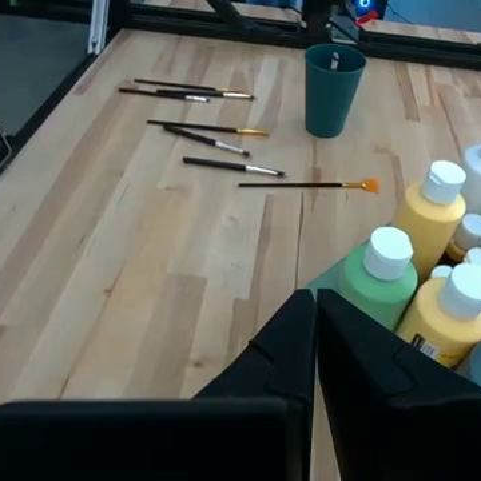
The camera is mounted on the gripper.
the cup longest dimension (inches): 4.8
the cup span across (inches): 2.7
3D dist the cup located at x=330, y=84 to the orange-tipped brush located at x=369, y=185 (inches): 5.5
